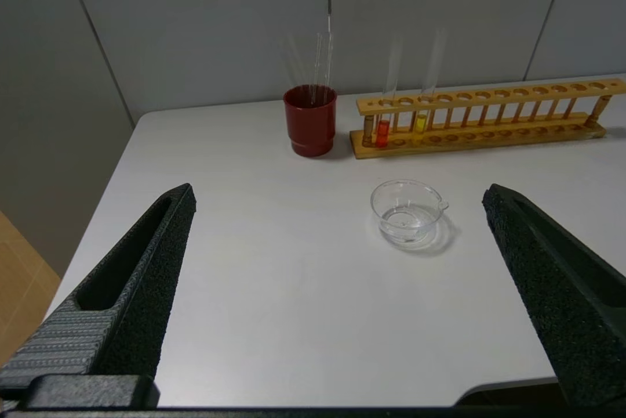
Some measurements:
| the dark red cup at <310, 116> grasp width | 0.07m |
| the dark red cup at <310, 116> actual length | 0.11m |
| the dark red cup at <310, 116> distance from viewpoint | 0.54m |
